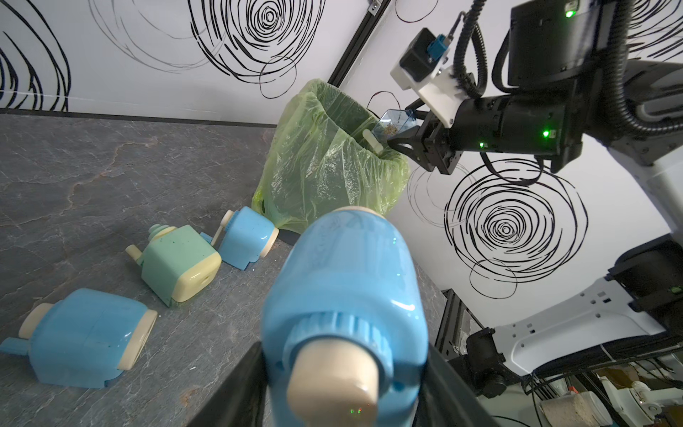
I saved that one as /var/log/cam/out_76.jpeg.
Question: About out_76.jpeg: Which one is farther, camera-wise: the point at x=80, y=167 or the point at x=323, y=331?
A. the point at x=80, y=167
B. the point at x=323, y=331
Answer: A

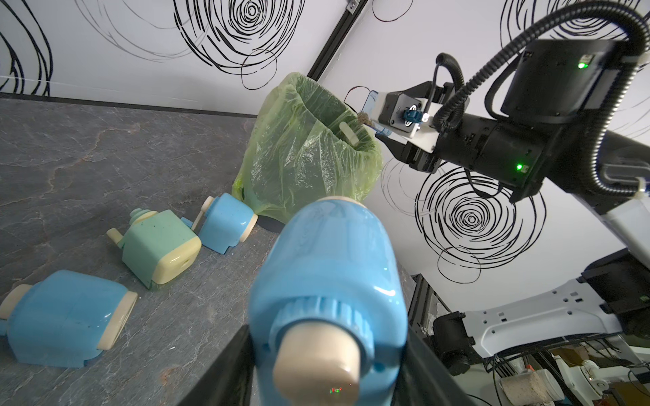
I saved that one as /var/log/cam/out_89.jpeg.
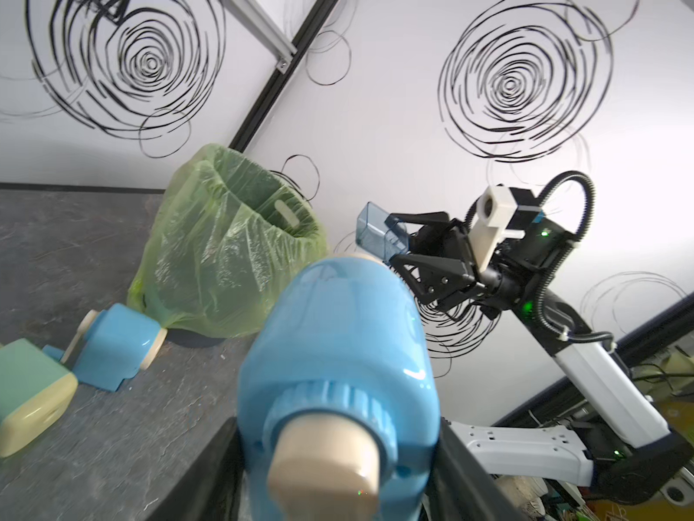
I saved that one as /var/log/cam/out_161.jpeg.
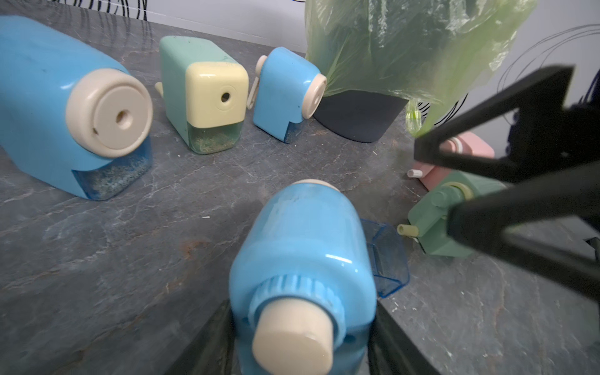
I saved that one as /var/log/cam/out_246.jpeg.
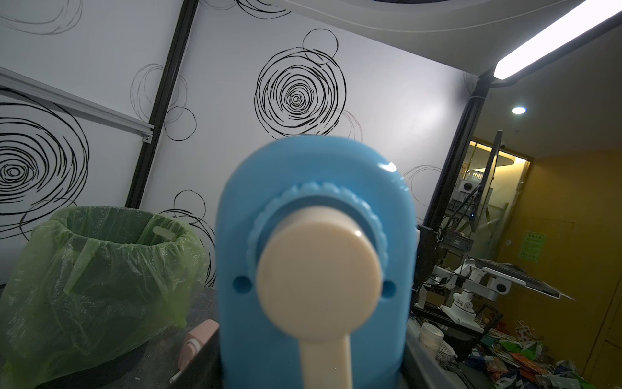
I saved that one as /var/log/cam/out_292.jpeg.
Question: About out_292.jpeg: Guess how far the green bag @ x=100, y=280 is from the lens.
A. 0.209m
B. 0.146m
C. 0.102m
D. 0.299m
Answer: D

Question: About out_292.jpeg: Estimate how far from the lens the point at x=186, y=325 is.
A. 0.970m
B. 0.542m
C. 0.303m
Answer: B

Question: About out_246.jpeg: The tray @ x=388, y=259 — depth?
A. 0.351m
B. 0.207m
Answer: B

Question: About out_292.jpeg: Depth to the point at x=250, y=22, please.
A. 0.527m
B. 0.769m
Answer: B

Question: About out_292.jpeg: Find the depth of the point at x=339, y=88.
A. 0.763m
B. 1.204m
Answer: A

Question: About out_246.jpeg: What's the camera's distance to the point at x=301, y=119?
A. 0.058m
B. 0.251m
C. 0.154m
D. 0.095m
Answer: B

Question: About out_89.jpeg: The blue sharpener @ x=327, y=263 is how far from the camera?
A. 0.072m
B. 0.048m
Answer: A

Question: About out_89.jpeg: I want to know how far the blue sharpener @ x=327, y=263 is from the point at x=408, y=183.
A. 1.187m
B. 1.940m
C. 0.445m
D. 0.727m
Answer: D

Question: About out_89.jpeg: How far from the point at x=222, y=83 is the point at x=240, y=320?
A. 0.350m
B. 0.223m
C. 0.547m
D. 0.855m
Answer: C

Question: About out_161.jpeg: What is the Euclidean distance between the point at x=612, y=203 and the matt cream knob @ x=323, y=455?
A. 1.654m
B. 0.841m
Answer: B

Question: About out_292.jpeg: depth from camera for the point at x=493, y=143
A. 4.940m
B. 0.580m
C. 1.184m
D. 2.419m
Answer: B

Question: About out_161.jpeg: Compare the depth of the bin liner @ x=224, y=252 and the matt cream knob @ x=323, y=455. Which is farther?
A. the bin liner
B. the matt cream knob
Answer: A

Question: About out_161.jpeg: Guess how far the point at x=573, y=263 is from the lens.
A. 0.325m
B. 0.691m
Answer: B

